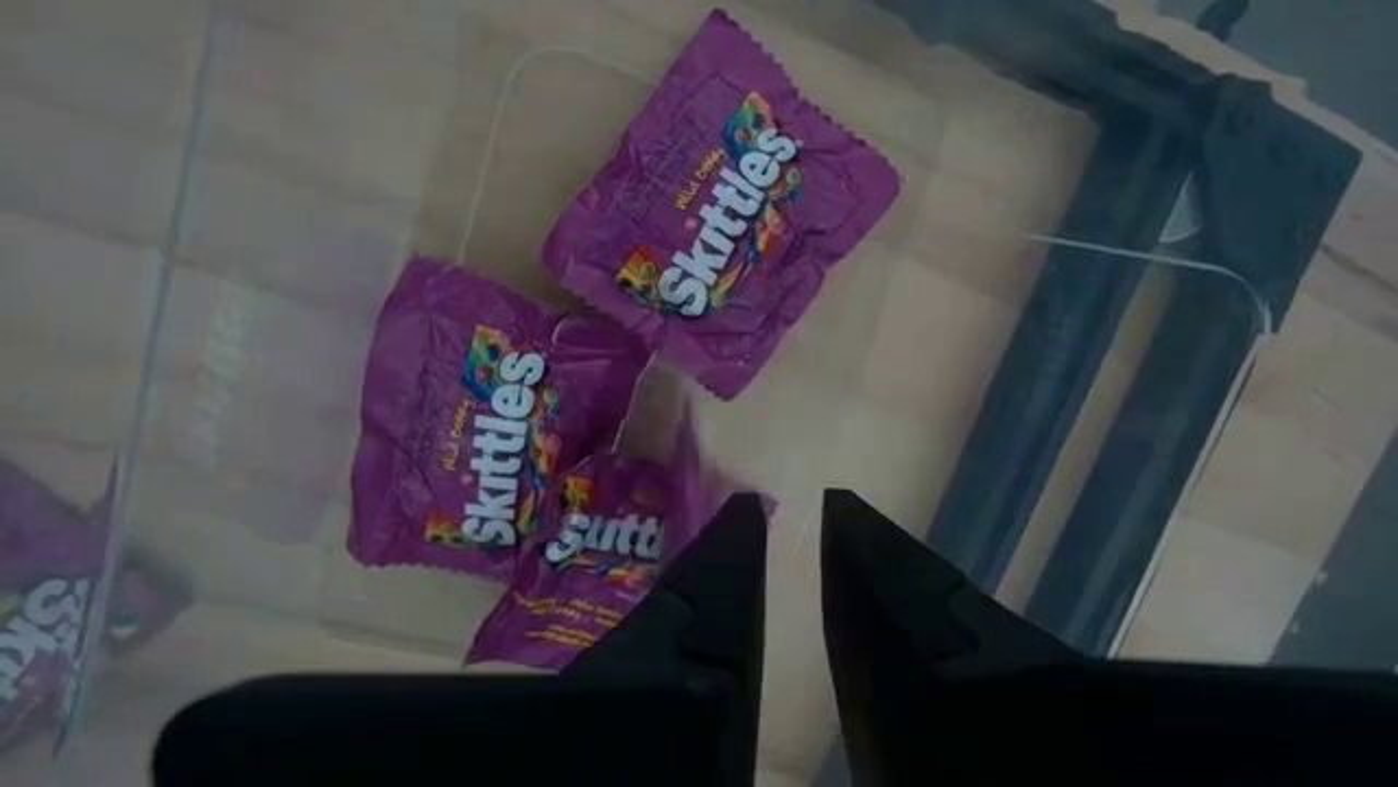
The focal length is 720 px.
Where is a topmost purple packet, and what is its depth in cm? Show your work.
Position in the image: (739, 193)
Opposite edges: (633, 329), (806, 101)
Apparent size = sqrt((806 - 633)**2 + (329 - 101)**2) = 286 px
Physical size ~ 7.9 cm
Depth = focal length * physical size / apparent size = 720 * 7.9 / 286 = 19.9 cm
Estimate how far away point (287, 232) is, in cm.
18.0
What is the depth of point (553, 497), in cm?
19.7
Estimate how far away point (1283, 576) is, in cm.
29.5
